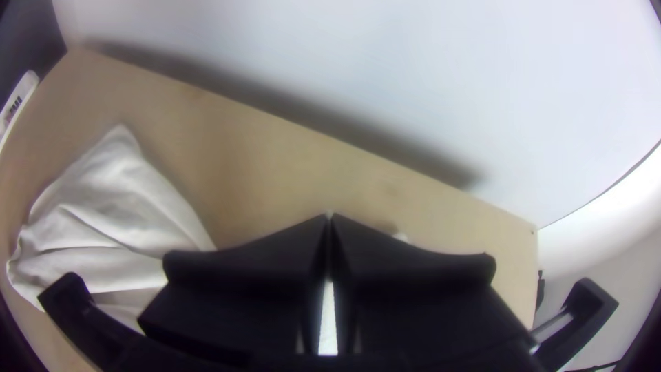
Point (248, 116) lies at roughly 28.6 centimeters from the camera.
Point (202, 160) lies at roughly 24.1 centimeters from the camera.
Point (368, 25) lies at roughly 26.4 centimeters from the camera.
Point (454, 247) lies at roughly 24.8 centimeters from the camera.
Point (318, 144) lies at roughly 28.6 centimeters from the camera.
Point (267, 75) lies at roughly 38.1 centimeters from the camera.
